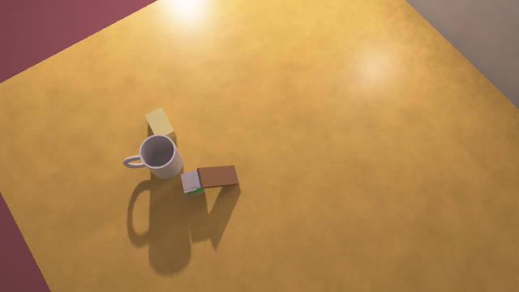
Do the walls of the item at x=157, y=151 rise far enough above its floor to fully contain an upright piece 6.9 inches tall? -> No.
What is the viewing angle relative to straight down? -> 19°.
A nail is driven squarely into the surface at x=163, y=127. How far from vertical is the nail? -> 0°.
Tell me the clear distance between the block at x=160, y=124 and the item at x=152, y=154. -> 0.5 inches.
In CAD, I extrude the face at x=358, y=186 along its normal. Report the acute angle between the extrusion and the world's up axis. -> 0°.
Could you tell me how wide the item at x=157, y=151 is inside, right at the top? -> 2.5 inches.
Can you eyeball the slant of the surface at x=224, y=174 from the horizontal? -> 32°.
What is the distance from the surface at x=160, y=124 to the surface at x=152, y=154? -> 2.7 inches.
